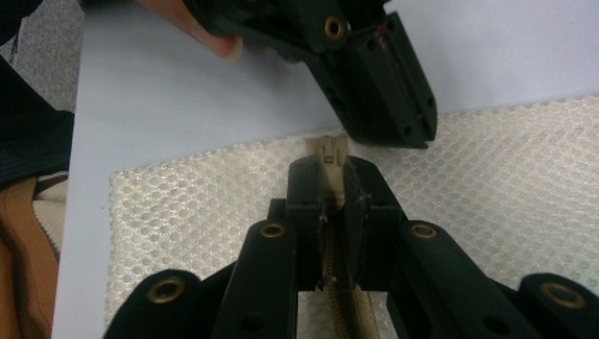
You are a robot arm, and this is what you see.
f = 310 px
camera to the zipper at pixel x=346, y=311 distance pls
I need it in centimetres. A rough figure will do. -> 8 cm, roughly.
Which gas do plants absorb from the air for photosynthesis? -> Carbon dioxide.
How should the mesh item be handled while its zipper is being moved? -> Hold the mesh fabric flat and steady, and pull gently along the line of the zipper so that it does not snag.
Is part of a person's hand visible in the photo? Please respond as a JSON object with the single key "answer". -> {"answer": "yes"}
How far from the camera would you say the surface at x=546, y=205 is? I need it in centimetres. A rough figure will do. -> 11 cm.
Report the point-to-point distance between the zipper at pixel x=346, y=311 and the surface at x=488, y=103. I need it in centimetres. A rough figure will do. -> About 10 cm.
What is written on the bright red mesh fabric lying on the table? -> The mesh fabric is whitish, not red.
